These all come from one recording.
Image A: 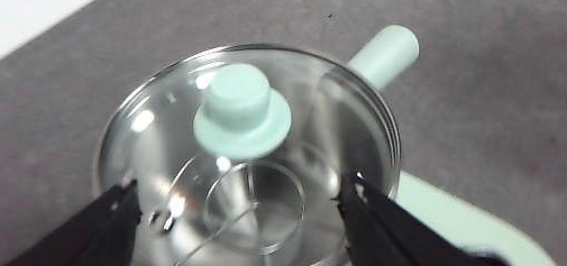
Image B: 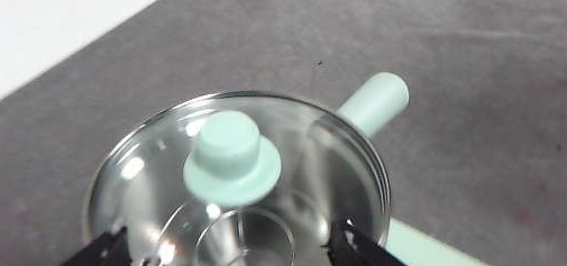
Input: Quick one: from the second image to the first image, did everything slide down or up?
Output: Up.
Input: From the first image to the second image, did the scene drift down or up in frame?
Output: Down.
